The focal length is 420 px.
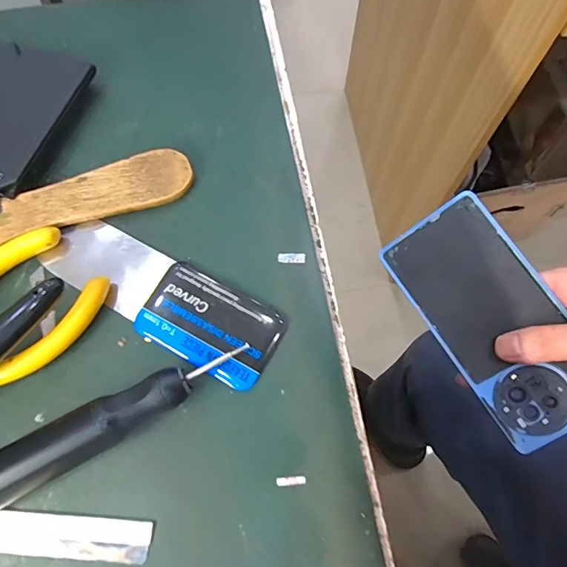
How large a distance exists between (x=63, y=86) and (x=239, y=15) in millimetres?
98

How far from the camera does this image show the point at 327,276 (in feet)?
0.591

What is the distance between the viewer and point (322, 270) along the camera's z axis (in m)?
0.180

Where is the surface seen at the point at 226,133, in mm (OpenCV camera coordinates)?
(-26, -69, 200)

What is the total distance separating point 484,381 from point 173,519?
0.213m

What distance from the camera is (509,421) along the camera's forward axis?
26.4 cm

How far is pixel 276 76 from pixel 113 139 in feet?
0.282

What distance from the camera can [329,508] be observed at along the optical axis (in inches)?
5.70

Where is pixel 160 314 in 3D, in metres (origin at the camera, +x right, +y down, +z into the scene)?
(-0.049, 0.013, 0.170)

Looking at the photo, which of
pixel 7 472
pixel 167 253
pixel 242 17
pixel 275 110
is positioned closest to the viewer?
pixel 7 472

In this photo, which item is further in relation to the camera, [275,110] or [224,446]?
[275,110]

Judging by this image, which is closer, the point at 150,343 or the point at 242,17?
the point at 150,343

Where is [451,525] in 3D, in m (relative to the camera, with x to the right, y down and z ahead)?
(0.318, 0.458, 0.769)

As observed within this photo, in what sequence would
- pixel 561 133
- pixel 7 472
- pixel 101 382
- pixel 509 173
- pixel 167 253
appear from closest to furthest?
pixel 7 472
pixel 101 382
pixel 167 253
pixel 561 133
pixel 509 173

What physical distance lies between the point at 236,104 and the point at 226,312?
0.347ft

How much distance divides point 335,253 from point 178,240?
86.3cm

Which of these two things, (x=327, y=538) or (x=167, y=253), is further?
(x=167, y=253)

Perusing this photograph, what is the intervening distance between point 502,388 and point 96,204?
258mm

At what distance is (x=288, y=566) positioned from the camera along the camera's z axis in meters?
0.138

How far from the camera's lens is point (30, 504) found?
0.146 m

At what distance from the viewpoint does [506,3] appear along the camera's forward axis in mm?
470

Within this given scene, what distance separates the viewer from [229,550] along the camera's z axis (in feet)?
0.458

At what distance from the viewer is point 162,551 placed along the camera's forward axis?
14.0 centimetres
